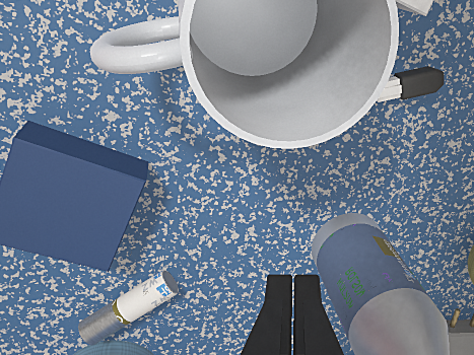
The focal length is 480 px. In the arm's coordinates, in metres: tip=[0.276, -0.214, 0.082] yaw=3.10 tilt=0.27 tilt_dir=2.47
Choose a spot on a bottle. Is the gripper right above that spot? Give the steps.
Bottle: pixel (390, 320)
Spot straight below the gripper: (228, 99)
Gap right in the picture: about 0.069 m
Gap up in the picture: about -0.090 m
Picture right, in the arm's axes = (cos(yaw), sin(yaw)) = (cos(3.10), sin(3.10)) = (-0.999, 0.042)
Picture up, in the arm's axes = (-sin(yaw), cos(yaw)) = (-0.042, -0.999)
Move = gap right * picture right + gap up * picture up = 0.069 * (-0.999, 0.042) + (-0.090) * (-0.042, -0.999) = (-0.065, 0.093) m
Goal = tip + move = (0.276, -0.214) + (-0.065, 0.093) = (0.211, -0.121) m
Distance to move = sqrt((-0.065)^2 + 0.093^2) = 0.113 m
Lined up (within 0.02 m)? 0.113 >= 0.02, so no
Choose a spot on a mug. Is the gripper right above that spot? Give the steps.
Mug: pixel (273, 38)
Spot straight below the gripper: (228, 99)
Gap right in the picture: about 0.027 m
Gap up in the picture: about 0.034 m
Picture right, in the arm's axes = (cos(yaw), sin(yaw)) = (cos(3.10), sin(3.10)) = (-0.999, 0.042)
Picture up, in the arm's axes = (-sin(yaw), cos(yaw)) = (-0.042, -0.999)
Move = gap right * picture right + gap up * picture up = 0.027 * (-0.999, 0.042) + 0.034 * (-0.042, -0.999) = (-0.028, -0.033) m
Goal = tip + move = (0.276, -0.214) + (-0.028, -0.033) = (0.248, -0.247) m
Distance to move = sqrt((-0.028)^2 + (-0.033)^2) = 0.043 m
Lined up (within 0.02 m)? 0.043 >= 0.02, so no
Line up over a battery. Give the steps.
Battery: pixel (128, 307)
Spot straight below the gripper: (228, 99)
Gap right in the picture: about -0.071 m
Gap up in the picture: about -0.128 m
Picture right, in the arm's axes = (cos(yaw), sin(yaw)) = (cos(3.10), sin(3.10)) = (-0.999, 0.042)
Picture up, in the arm's axes = (-sin(yaw), cos(yaw)) = (-0.042, -0.999)
Move = gap right * picture right + gap up * picture up = -0.071 * (-0.999, 0.042) + (-0.128) * (-0.042, -0.999) = (0.076, 0.125) m
Goal = tip + move = (0.276, -0.214) + (0.076, 0.125) = (0.352, -0.089) m
Distance to move = sqrt(0.076^2 + 0.125^2) = 0.146 m
Lined up already (within 0.02 m)? 0.146 >= 0.02, so no
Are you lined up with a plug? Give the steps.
Plug: pixel (412, 83)
Spot straight below the gripper: (228, 99)
Gap right in the picture: about 0.110 m
Gap up in the picture: about 0.008 m
Picture right, in the arm's axes = (cos(yaw), sin(yaw)) = (cos(3.10), sin(3.10)) = (-0.999, 0.042)
Picture up, in the arm's axes = (-sin(yaw), cos(yaw)) = (-0.042, -0.999)
Move = gap right * picture right + gap up * picture up = 0.110 * (-0.999, 0.042) + 0.008 * (-0.042, -0.999) = (-0.110, -0.003) m
Goal = tip + move = (0.276, -0.214) + (-0.110, -0.003) = (0.166, -0.217) m
Distance to move = sqrt((-0.110)^2 + (-0.003)^2) = 0.110 m
Lined up (within 0.02 m)? 0.110 >= 0.02, so no
